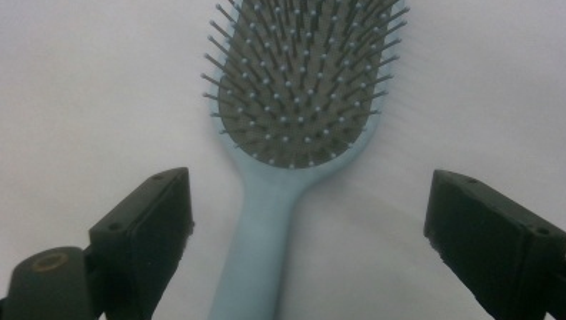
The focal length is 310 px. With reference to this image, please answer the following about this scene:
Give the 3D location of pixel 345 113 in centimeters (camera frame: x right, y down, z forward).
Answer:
(2.1, -1.6, 10.7)

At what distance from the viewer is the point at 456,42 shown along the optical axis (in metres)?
0.140

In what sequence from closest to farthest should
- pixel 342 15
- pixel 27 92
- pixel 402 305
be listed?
pixel 342 15 → pixel 402 305 → pixel 27 92

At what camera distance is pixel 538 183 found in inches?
5.19

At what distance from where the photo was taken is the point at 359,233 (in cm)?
13.6

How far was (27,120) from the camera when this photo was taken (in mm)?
153

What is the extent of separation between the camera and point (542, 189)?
0.132m

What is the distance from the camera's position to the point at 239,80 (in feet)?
0.373

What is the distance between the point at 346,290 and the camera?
134mm

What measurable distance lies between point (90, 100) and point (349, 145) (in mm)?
128

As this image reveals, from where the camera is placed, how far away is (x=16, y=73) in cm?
15.6

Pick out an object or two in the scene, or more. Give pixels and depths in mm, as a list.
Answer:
- hairbrush [292, 92]: 108 mm

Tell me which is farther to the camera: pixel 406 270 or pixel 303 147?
pixel 406 270

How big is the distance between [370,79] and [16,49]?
6.99 inches

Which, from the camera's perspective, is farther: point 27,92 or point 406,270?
point 27,92

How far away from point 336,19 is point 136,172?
0.111 m

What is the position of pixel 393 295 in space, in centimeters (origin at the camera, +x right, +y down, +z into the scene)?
(4.7, 5.8, 13.3)
